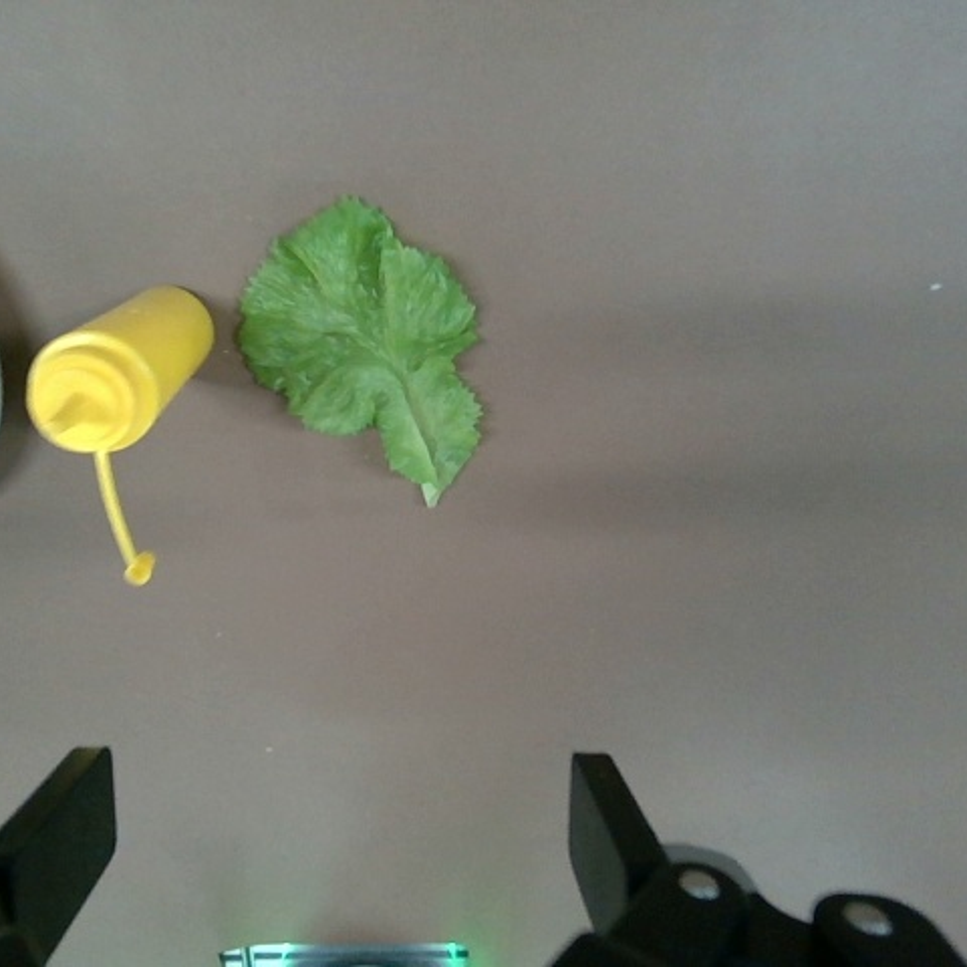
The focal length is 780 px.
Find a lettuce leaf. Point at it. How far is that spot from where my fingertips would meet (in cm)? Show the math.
Where the fingertips would meet: pixel (348, 770), depth: about 16.4 cm
Lettuce leaf: pixel (365, 343), depth: about 41.1 cm
Ahead = object depth - fingertip depth = 41.1 - 16.4 = 24.7 cm
Right of the fingertips: about -0.7 cm
Down from the fingertips: about -13.5 cm
Straight-line distance = sqrt(ahead^2 + right^2 + down^2) = sqrt(24.7^2 + (-0.7)^2 + (-13.5)^2) = 28.2 cm
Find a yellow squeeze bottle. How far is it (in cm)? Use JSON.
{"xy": [117, 375], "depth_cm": 28.3}
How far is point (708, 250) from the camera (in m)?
0.406
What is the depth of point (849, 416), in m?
0.440
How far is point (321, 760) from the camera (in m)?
0.537
